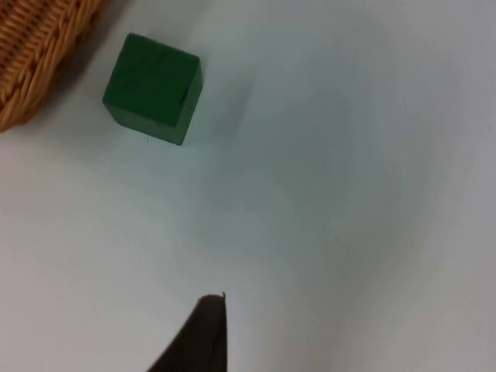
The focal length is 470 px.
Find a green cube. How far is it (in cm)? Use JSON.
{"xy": [153, 87], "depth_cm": 29.9}
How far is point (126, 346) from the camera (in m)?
0.320
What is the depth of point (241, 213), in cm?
33.8
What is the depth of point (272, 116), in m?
0.351
